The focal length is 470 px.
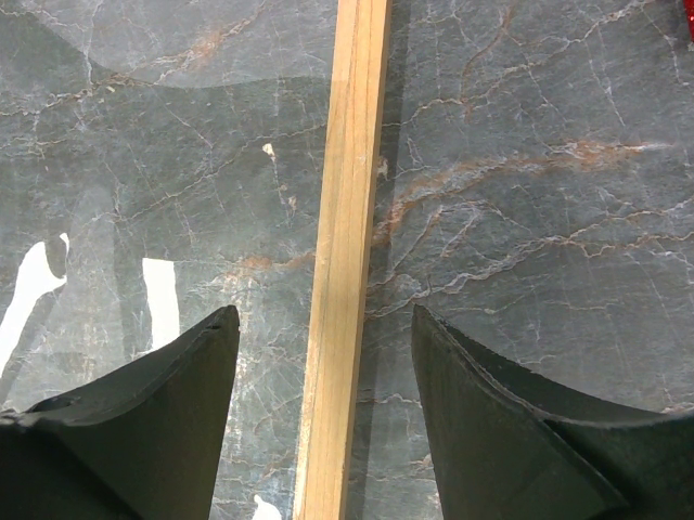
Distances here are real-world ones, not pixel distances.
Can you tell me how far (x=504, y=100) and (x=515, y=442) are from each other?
144 millimetres

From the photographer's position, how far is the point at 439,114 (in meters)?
0.18

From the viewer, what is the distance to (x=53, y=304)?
0.724ft

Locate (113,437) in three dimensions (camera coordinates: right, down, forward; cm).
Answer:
(-3.2, 2.5, 6.3)

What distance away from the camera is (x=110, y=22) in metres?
0.21

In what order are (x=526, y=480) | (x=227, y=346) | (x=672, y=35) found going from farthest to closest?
(x=672, y=35) > (x=227, y=346) > (x=526, y=480)

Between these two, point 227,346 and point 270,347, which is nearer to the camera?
point 227,346

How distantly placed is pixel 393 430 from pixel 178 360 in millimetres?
116

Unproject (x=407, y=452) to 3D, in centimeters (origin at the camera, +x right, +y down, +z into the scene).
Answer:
(2.4, 7.7, 18.7)

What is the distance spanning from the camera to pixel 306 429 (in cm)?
19.1

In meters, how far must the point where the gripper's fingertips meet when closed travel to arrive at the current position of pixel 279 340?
0.06

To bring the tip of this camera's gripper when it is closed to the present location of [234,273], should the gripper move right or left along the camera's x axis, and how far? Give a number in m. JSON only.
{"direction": "left", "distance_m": 0.041}

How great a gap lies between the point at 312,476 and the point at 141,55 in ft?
0.65

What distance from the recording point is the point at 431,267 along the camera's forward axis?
18.5cm

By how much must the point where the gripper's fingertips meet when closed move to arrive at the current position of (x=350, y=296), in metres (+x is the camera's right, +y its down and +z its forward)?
(0.009, -0.004, 0.030)

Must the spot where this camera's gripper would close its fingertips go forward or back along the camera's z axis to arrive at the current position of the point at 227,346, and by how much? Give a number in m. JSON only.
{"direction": "back", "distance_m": 0.018}

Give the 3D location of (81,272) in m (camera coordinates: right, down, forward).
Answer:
(-0.127, 0.006, 0.217)

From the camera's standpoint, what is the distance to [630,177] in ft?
0.56

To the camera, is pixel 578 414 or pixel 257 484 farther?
pixel 257 484

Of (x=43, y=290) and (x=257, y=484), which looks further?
(x=43, y=290)

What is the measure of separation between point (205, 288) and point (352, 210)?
0.248 feet

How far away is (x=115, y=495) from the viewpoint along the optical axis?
0.210 ft

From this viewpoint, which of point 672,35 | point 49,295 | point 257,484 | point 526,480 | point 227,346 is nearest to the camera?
point 526,480

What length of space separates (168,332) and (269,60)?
12.7 cm

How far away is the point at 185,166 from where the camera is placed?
206mm

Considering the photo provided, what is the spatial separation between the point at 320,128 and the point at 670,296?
14.4 cm

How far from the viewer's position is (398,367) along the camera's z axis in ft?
0.61
